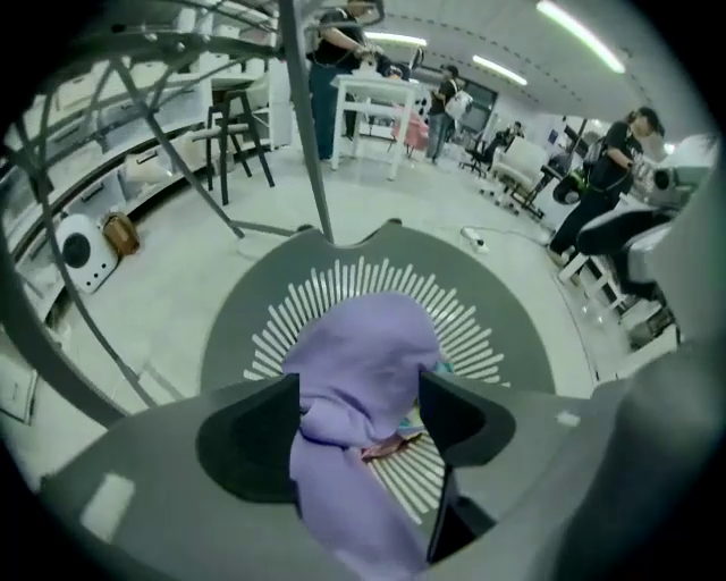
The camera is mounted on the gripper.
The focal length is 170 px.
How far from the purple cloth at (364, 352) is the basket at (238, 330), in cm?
Around 18.4 cm, point to point.
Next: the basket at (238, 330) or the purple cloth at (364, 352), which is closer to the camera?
Looks like the basket.
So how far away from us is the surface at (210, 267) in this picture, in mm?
It's about 532 mm away.
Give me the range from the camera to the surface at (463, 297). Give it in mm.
It's 234 mm away.
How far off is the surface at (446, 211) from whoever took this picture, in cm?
Looks like 105.5 cm.
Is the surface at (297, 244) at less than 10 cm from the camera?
no
